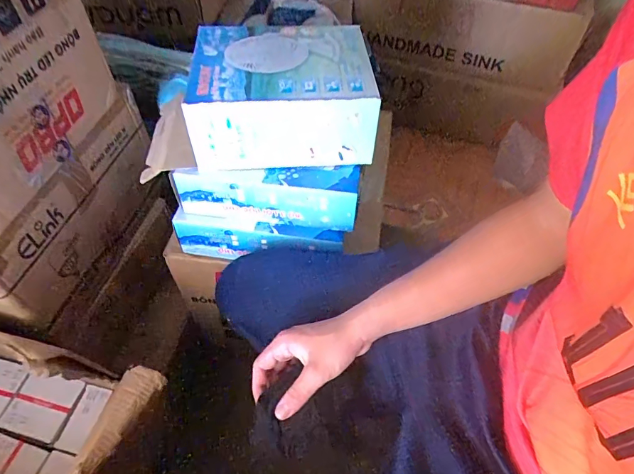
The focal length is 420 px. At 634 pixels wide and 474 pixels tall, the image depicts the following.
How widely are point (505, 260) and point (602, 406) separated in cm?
18.5

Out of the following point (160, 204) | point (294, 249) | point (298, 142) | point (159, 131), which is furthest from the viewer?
point (160, 204)

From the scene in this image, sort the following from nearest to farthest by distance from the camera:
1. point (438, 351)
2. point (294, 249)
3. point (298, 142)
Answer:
1. point (438, 351)
2. point (298, 142)
3. point (294, 249)

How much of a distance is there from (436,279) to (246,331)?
0.34 m

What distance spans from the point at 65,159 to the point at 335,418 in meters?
0.51

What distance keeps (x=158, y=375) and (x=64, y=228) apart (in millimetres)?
265

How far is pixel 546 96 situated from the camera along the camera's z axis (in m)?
1.47

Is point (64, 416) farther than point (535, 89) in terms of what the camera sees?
No

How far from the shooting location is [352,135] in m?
0.59

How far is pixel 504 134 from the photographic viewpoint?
144.1cm

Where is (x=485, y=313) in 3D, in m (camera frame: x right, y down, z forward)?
(0.192, 0.088, 0.485)

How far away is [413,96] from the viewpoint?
1454 millimetres

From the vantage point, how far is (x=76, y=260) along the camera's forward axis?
0.68 meters

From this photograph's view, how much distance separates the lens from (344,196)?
59.4 centimetres

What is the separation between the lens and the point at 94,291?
0.70 m

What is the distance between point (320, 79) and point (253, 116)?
102 millimetres

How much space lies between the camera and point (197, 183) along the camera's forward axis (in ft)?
2.04

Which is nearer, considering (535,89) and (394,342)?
(394,342)

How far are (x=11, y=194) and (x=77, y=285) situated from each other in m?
0.20

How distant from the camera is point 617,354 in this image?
0.28 metres

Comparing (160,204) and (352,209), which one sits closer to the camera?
(352,209)

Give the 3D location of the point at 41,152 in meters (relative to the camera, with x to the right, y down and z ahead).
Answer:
(-0.369, -0.113, 0.569)

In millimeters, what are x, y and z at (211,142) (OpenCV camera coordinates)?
(-144, -129, 581)
